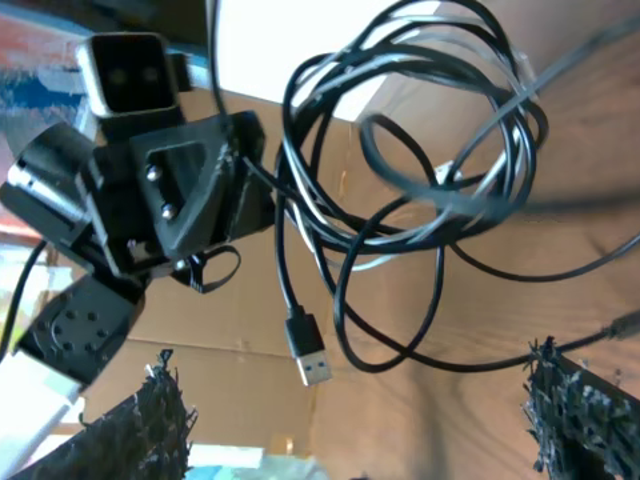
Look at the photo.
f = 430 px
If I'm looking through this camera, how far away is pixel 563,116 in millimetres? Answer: 336
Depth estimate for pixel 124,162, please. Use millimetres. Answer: 220
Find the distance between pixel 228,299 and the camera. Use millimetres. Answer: 986
